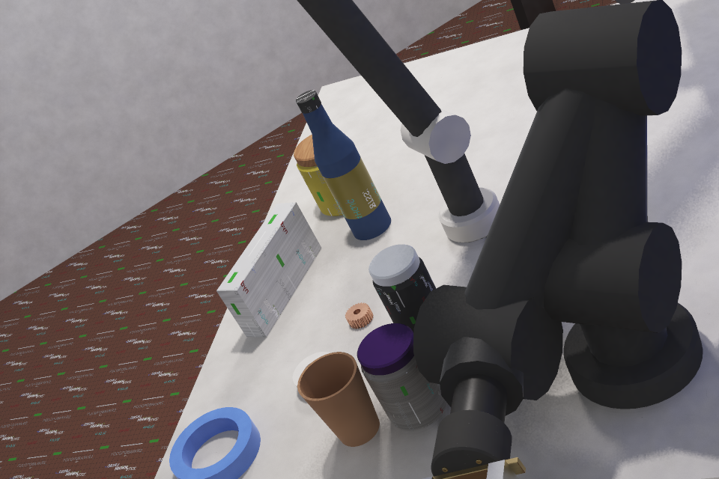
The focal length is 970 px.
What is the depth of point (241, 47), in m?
3.622
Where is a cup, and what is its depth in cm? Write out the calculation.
Location: (344, 406)
Opposite edges: (313, 360), (376, 432)
Apparent size = √((376 - 313)² + (432 - 360)²) = 96 px
Physical size ≈ 10.7 cm
Distance from the camera = focal length × physical size / apparent size = 970 × 10.7 / 96 = 108.1 cm
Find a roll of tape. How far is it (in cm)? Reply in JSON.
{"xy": [207, 431], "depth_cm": 119.7}
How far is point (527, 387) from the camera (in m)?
0.938
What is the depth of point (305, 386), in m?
1.077
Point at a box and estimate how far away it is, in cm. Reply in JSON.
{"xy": [269, 270], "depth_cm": 132.9}
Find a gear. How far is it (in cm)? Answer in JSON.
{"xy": [359, 315], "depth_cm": 124.8}
